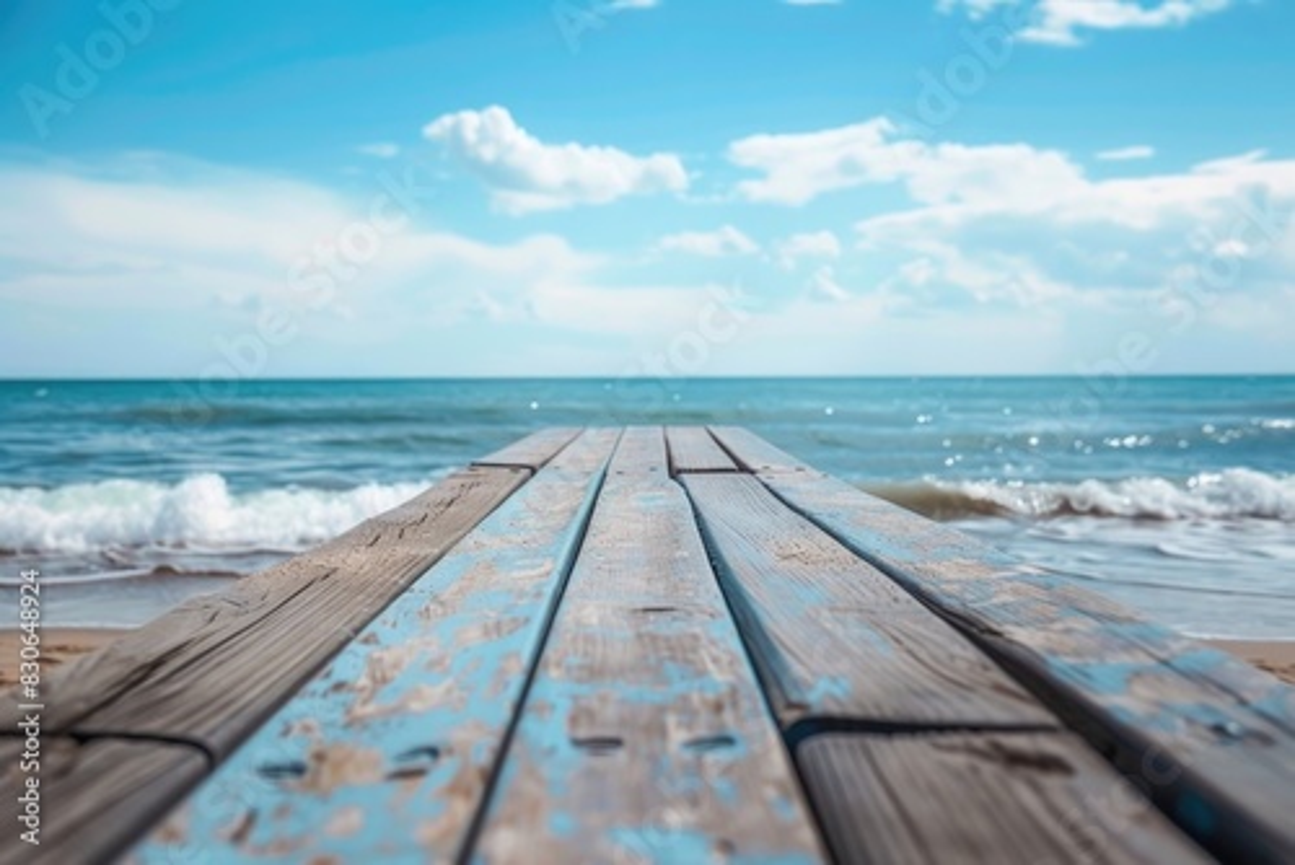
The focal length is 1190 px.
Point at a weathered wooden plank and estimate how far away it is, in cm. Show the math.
Pixel: (843, 625)
Opposite edges: (685, 485), (1052, 723)
Apparent size = √((1052 - 685)² + (723 - 485)²) = 437 px
Actual size ≈ 35.0 cm
Distance = focal length · actual size / apparent size = 1190 · 35.0 / 437 = 95.3 cm
